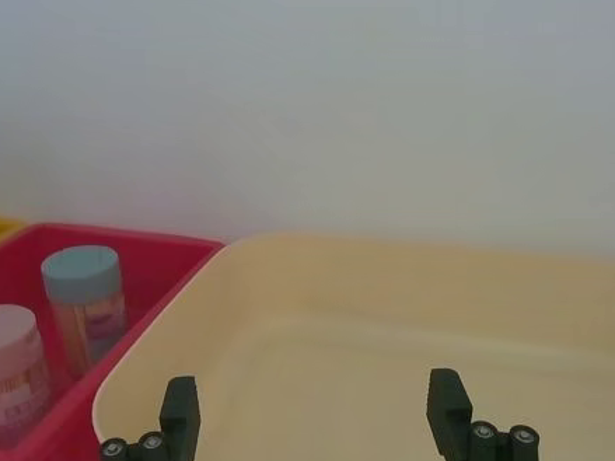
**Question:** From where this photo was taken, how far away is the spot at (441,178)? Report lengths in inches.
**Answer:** 15.4in

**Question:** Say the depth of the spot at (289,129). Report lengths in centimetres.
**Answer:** 40.5cm

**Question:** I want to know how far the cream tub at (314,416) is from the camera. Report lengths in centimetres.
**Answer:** 34.9cm

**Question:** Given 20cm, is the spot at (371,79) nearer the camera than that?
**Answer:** no

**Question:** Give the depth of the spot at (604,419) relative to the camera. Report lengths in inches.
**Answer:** 13.0in

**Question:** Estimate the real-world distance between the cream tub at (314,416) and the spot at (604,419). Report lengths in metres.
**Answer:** 0.176m

